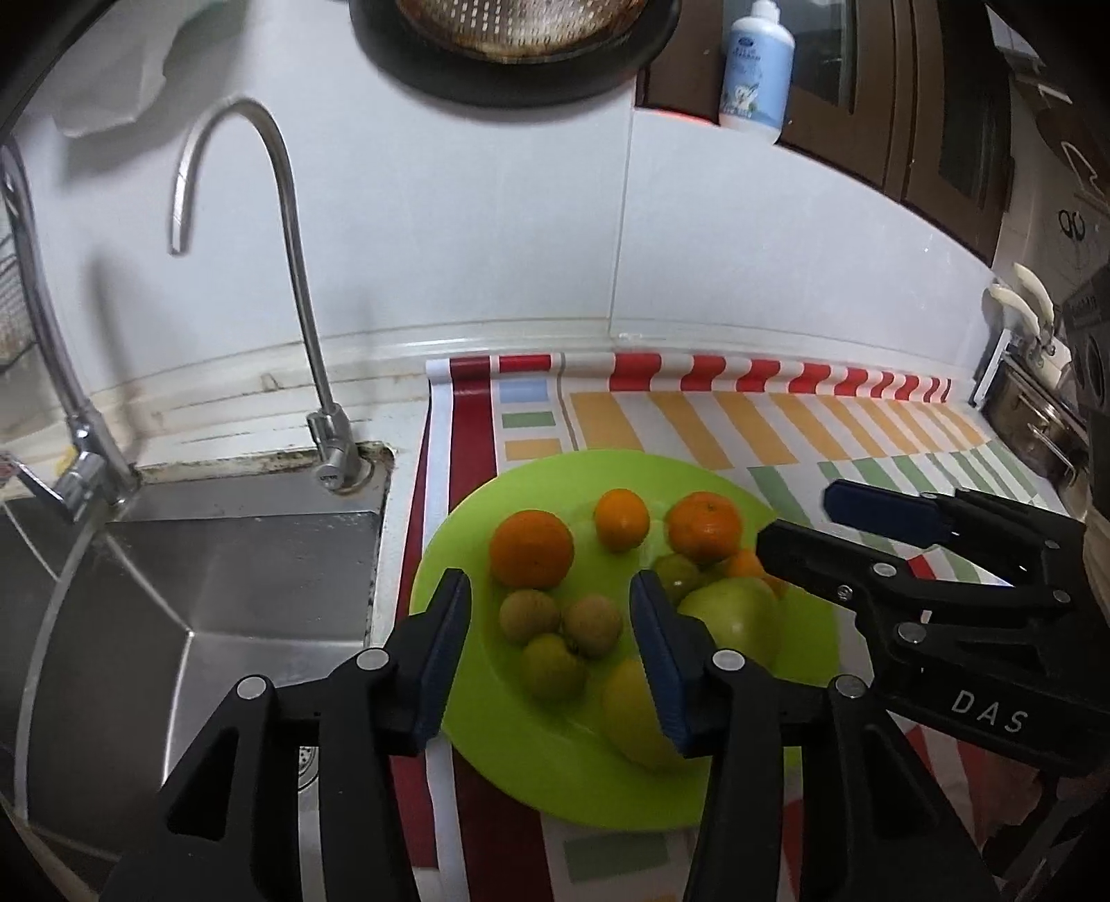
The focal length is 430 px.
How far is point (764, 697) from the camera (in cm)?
6.1
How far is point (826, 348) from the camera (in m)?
0.39
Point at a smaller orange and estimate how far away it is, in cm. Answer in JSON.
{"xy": [621, 520], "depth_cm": 22.0}
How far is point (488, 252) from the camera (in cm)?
29.4
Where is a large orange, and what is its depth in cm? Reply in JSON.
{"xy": [531, 548], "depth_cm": 19.1}
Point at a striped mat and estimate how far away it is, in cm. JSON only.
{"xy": [694, 423], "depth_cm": 34.1}
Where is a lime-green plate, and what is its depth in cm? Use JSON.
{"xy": [479, 735], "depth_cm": 14.0}
